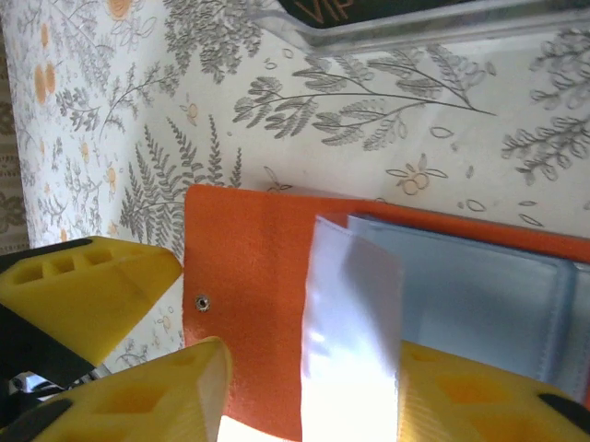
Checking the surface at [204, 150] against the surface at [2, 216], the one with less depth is the surface at [204, 150].
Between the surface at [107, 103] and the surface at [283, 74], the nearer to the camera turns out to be the surface at [283, 74].
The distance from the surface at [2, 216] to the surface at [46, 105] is 11.5 inches.
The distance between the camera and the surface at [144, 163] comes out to 9.4 inches.
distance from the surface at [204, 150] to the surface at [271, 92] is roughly 2.2 inches
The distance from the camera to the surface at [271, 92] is 5.9 inches.
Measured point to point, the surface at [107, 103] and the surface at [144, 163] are 2.7 inches apart.
